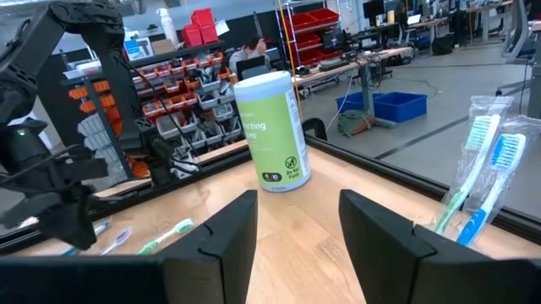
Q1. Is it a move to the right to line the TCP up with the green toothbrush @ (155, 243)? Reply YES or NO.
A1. NO.

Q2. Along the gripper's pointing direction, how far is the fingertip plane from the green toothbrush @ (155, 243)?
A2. 0.273m forward.

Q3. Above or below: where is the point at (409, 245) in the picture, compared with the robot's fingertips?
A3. Below.

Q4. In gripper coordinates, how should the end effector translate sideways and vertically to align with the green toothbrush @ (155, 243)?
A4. 0.205m left; 0.244m down.

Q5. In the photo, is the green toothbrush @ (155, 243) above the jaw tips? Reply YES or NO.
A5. NO.

